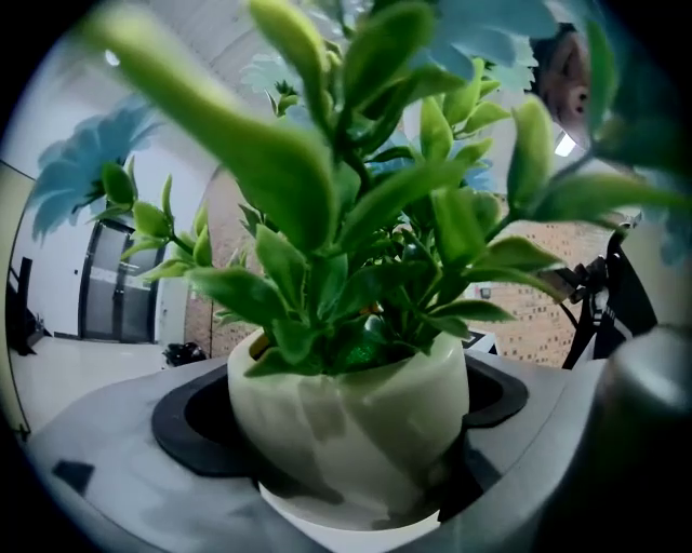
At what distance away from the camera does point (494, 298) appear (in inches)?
45.23

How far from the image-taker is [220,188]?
126.44 inches

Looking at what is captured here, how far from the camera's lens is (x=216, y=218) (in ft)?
9.375

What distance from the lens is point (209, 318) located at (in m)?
2.294

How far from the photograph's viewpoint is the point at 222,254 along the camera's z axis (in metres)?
2.480

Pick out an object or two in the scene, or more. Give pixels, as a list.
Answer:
- cream ceramic flower pot (350, 416)

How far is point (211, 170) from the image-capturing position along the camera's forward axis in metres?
3.686

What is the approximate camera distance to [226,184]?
3.117 meters

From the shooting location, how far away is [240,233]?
240.4 cm
